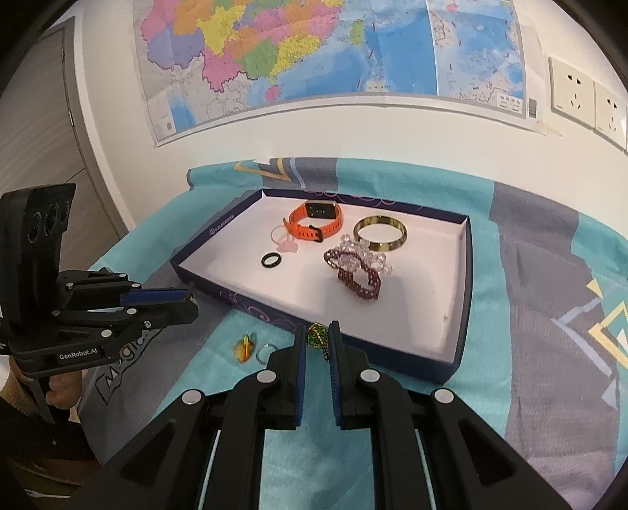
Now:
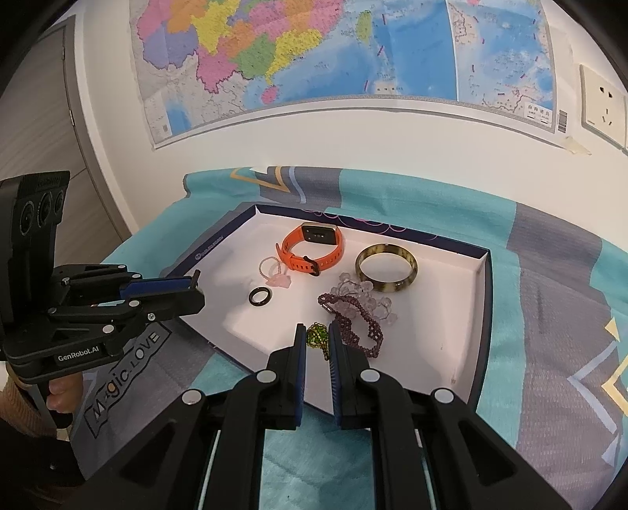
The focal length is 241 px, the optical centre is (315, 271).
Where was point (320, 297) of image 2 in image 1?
[325, 253]
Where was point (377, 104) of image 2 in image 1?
[368, 100]
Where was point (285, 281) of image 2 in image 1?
[293, 247]
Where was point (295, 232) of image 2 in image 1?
[300, 209]
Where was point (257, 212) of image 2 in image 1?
[263, 195]
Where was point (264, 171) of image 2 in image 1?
[266, 162]
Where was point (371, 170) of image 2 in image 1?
[364, 158]
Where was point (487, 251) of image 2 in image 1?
[466, 217]
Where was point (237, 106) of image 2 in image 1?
[241, 104]
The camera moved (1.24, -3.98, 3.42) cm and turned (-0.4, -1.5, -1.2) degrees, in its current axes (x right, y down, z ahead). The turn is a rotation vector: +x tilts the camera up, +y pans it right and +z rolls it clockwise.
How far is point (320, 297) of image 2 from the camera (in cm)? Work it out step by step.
Match in image 1: (325, 253)
Lens distortion: small
Corrected for the turn = (325, 253) rotated by (0.4, 1.5, 1.2) degrees = (332, 252)
Parallax in y = 252 - 297 = -45 px
Pixels from centre = 252 - 271 = -19 px
Depth = (focal length * move down - pixels from centre * move ahead) / parallax = (241 * (-3.98) - (-19) * 3.42) / (-45) = (-959.18 - (-64.98)) / (-45) = -894.2 / (-45) = 19.9 cm
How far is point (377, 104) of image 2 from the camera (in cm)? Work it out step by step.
Match in image 1: (368, 100)
Lens distortion: too large to triangulate
Depth by eye: about 25.1 cm
